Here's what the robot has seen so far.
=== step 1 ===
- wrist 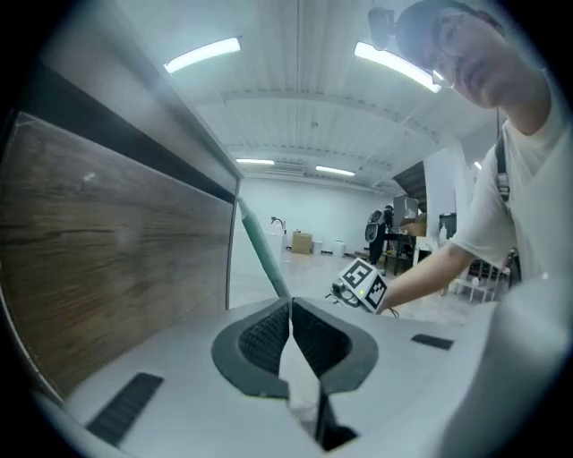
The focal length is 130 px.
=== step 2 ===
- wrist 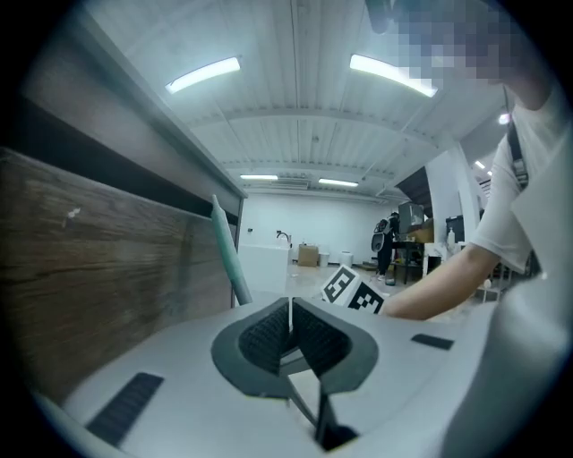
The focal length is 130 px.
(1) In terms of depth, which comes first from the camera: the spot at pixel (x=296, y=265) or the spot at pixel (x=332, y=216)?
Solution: spot at pixel (x=296, y=265)
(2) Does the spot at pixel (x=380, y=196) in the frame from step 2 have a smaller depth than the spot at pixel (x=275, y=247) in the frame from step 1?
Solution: No.
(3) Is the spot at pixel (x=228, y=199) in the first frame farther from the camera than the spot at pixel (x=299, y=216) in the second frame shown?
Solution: No.
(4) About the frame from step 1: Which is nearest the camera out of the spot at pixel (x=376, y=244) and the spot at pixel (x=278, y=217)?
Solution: spot at pixel (x=376, y=244)
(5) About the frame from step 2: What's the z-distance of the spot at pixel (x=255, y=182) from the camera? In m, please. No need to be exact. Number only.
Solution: 4.8
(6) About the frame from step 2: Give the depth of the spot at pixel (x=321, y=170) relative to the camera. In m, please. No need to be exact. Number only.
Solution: 3.5
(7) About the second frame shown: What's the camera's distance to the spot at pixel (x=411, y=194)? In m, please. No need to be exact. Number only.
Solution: 3.3
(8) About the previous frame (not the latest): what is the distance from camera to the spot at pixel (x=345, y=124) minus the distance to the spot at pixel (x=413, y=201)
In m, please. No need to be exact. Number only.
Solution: -0.7
